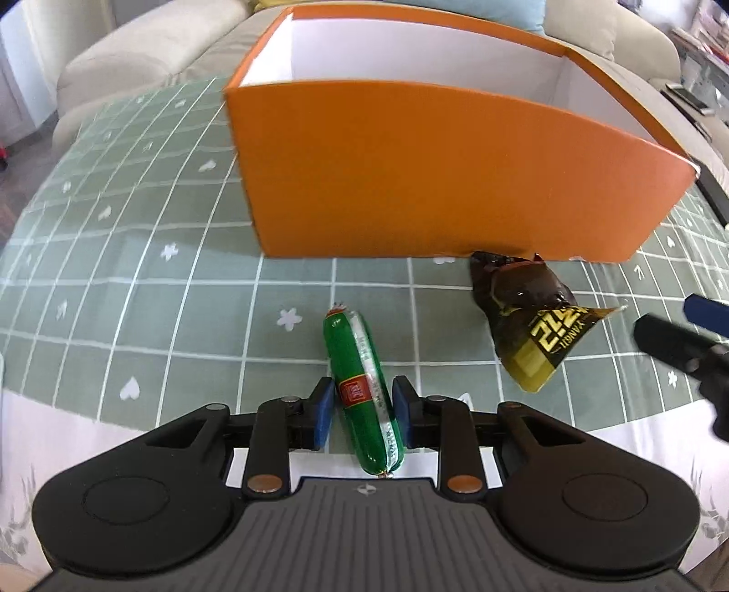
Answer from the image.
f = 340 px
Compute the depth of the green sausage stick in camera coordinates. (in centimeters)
It's 14.5cm away.
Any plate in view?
No
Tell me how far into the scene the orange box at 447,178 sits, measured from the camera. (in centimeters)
The depth is 15.8cm.
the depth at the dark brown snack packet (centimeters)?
Roughly 16.6cm from the viewpoint.
